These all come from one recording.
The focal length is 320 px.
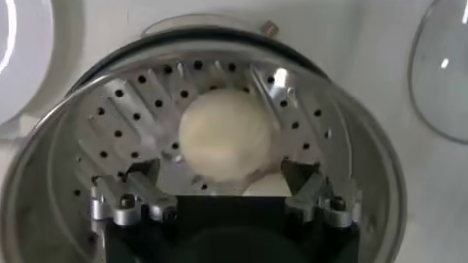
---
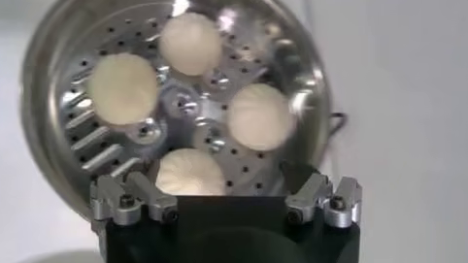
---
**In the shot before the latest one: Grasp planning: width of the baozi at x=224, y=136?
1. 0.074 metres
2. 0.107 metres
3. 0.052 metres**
1.

